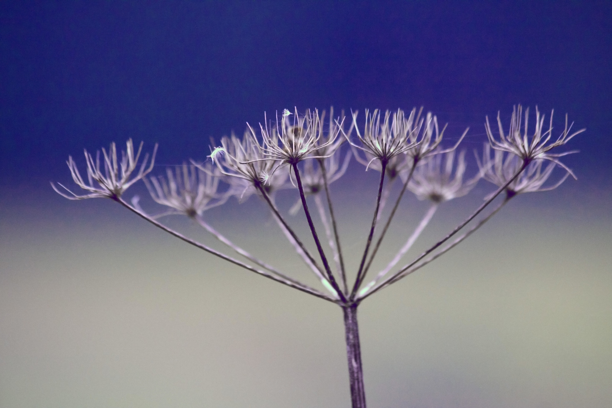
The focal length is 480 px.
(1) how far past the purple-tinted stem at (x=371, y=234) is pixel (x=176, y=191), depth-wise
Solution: 27 mm.
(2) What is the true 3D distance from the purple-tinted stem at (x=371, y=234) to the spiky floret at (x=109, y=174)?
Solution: 48 mm.
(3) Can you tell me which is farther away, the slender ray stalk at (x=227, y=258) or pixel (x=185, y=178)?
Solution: Pixel (x=185, y=178).
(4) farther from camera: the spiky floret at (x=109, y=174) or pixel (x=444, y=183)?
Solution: Pixel (x=444, y=183).
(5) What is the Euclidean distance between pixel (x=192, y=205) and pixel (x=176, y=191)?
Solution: 7 mm.
